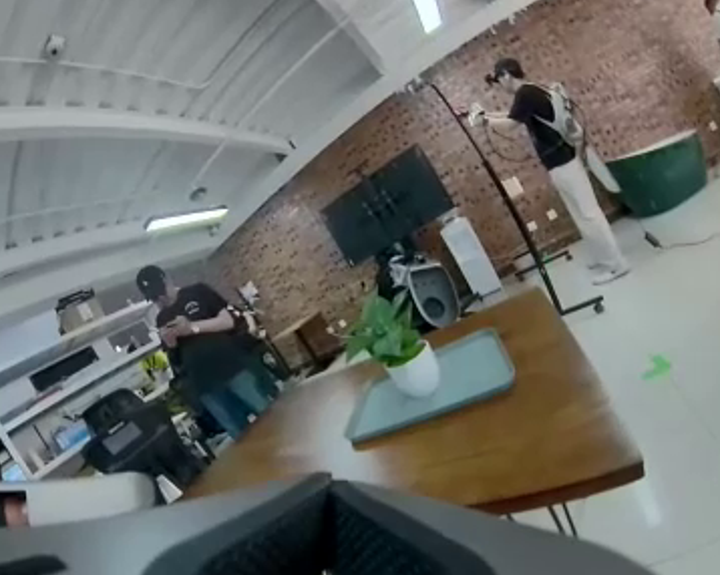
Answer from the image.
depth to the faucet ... Not found.
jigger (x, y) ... Not in this picture.
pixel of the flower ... 399,342
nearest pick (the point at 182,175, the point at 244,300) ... The point at 182,175.
